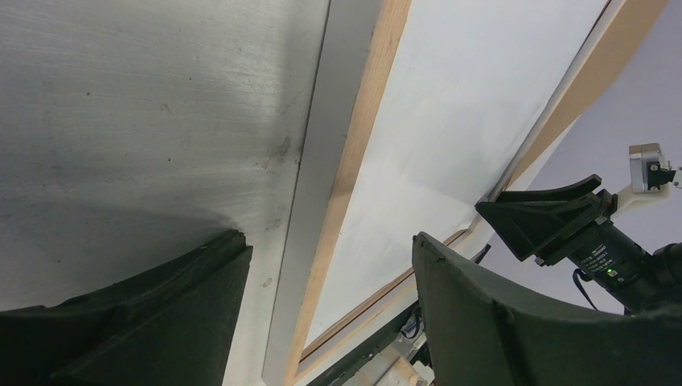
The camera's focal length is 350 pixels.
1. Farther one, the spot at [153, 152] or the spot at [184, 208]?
the spot at [184, 208]
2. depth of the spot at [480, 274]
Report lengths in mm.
95 millimeters
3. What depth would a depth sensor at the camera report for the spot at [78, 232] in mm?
97 millimeters
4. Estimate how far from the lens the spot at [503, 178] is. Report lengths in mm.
452 millimeters
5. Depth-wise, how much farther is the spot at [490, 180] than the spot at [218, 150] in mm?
313 millimeters
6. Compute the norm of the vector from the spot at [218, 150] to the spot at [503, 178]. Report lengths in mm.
422 millimeters
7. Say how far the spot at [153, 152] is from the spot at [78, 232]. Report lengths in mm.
31 millimeters
